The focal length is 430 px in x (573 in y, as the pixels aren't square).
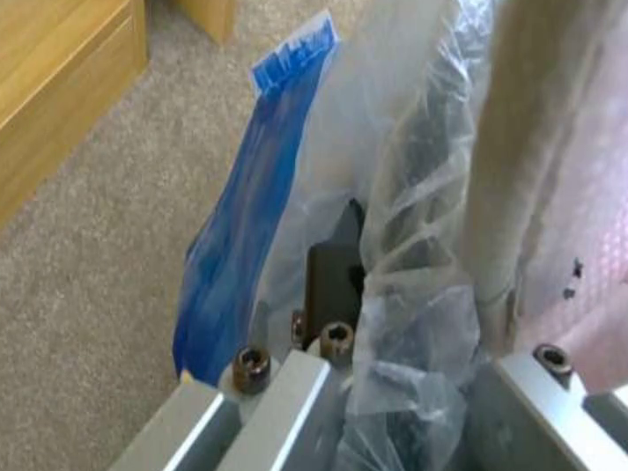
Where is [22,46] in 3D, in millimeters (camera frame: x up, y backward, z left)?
(121, -368, 247)

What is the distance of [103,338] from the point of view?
39.9cm

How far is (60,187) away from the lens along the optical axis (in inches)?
16.86

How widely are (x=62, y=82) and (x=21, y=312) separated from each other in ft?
0.519

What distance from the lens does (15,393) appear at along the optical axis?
0.366m

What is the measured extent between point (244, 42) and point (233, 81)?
52mm

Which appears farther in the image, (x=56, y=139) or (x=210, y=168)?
(x=210, y=168)

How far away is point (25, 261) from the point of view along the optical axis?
39.9cm

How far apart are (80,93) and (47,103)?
4.0 centimetres

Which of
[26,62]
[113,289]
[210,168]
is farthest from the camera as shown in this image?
[210,168]

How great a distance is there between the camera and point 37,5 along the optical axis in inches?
15.08

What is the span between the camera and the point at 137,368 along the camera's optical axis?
0.400 m

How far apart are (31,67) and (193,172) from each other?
165 millimetres

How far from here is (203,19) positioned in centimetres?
53.2

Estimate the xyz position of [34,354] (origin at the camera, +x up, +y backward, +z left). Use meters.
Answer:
(-0.078, -0.379, 0.245)

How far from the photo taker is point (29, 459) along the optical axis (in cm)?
35.5

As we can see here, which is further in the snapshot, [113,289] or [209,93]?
[209,93]

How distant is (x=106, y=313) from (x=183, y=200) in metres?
0.118

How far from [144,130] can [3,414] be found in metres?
0.241

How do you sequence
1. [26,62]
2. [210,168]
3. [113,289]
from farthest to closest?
[210,168] > [113,289] > [26,62]

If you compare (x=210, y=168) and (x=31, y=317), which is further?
(x=210, y=168)

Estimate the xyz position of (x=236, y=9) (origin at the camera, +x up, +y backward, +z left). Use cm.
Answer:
(22.6, -57.1, 10.3)

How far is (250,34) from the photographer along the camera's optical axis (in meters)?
0.570
